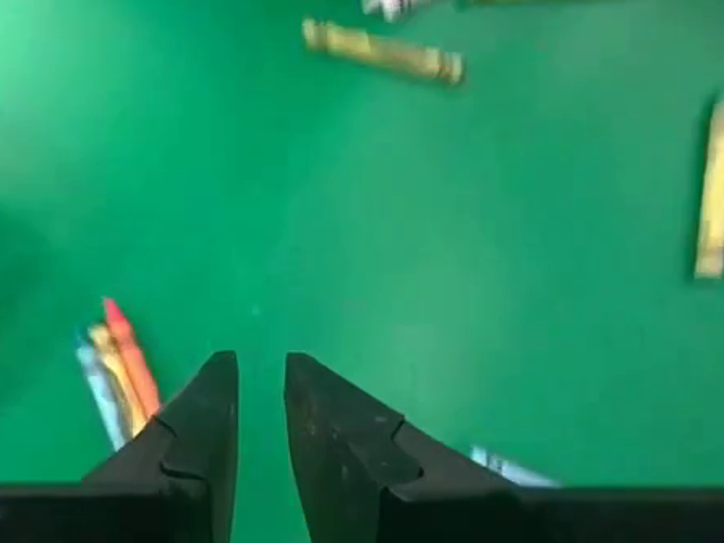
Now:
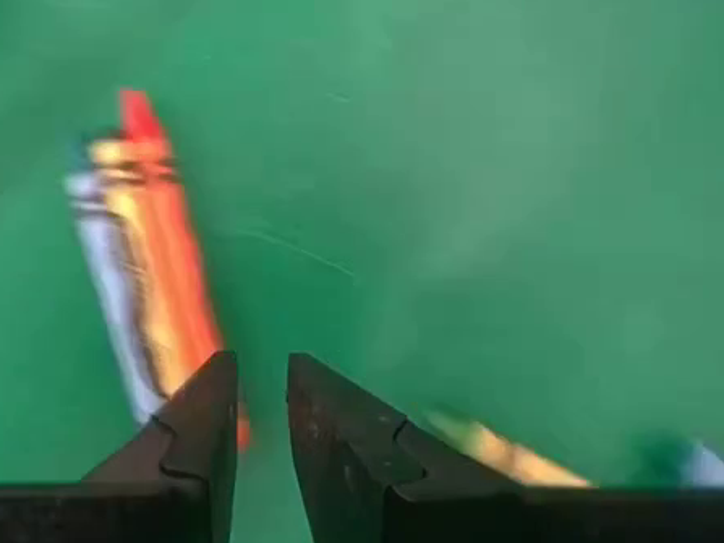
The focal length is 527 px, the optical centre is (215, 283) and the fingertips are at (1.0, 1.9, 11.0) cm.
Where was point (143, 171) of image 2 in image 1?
[119, 343]
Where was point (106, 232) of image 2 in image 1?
[102, 380]
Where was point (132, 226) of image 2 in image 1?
[116, 375]
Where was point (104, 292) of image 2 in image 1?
[103, 413]
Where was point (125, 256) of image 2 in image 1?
[113, 393]
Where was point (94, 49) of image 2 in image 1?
[86, 280]
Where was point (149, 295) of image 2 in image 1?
[130, 414]
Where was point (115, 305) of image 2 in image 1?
[111, 423]
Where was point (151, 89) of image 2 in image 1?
[119, 298]
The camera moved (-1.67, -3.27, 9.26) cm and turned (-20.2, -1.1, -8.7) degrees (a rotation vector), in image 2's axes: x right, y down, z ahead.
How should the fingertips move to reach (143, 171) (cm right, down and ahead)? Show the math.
Match in image 1: (119, 343)
Lens distortion: small
With the camera's turn undone = (119, 343) rotated by (20.2, 1.1, 8.7) degrees = (133, 140)
Disparity in y = 140 - 171 = -31 px
Pixels from centre = 140 - 283 = -143 px
Depth = (focal length × move down - pixels from centre × move ahead) / disparity = (527 × (-3.27) - (-143) × 9.26) / (-31) = (-1723.29 - (-1324.18)) / (-31) = -399.11 / (-31) = 12.9 cm
Right of the camera = (x - centre x) × depth / focal length = (143 - 215) × 12.9 / 527 = -1.8 cm
Down from the camera = (y - centre y) × depth / focal length = (171 - 283) × 12.9 / 527 = -2.7 cm
From the fingertips = (right, down, depth) - fingertips = (-1.8, -2.7, 12.9) - (1.0, 1.9, 11.0) = (-2.8, -4.6, 1.9) cm
Between the fingers? no
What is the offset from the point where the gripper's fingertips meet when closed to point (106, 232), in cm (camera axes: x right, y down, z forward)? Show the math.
Match in image 1: (102, 380)
Lens distortion: small
With the camera's turn undone = (102, 380) rotated by (20.2, 1.1, 8.7) degrees = (113, 175)
Disparity in y = 175 - 232 = -57 px
Pixels from centre = 175 - 283 = -108 px
Depth = (focal length × move down - pixels from centre × move ahead) / disparity = (527 × (-3.27) - (-108) × 9.26) / (-57) = (-1723.29 - (-1000.08)) / (-57) = -723.21 / (-57) = 12.7 cm
Right of the camera = (x - centre x) × depth / focal length = (106 - 215) × 12.7 / 527 = -2.6 cm
Down from the camera = (y - centre y) × depth / focal length = (232 - 283) × 12.7 / 527 = -1.2 cm
From the fingertips = (right, down, depth) - fingertips = (-2.6, -1.2, 12.7) - (1.0, 1.9, 11.0) = (-3.6, -3.1, 1.7) cm
Between the fingers? no
